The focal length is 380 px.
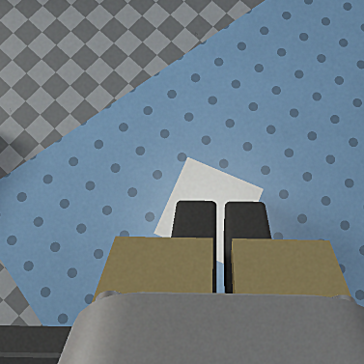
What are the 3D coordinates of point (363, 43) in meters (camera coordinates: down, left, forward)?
(-0.109, -0.142, 0.286)

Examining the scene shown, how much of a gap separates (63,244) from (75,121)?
91 millimetres

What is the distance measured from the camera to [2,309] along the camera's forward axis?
281 mm

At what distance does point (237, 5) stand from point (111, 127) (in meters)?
0.139

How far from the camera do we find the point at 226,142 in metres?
0.283

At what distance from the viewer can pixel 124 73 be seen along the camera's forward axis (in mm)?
297

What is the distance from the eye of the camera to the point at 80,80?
11.76 inches

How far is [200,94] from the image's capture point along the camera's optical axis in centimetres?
28.9

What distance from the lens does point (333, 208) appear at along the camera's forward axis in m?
0.272

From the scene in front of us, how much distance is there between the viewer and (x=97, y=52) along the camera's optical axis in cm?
30.1

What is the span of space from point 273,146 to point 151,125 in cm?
9.3

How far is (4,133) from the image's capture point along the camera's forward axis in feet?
0.975

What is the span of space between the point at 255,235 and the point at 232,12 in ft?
0.834

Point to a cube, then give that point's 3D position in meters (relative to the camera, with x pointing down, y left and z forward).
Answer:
(206,188), at (0.004, -0.015, 0.230)

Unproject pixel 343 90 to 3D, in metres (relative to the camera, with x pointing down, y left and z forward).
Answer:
(-0.070, -0.123, 0.282)
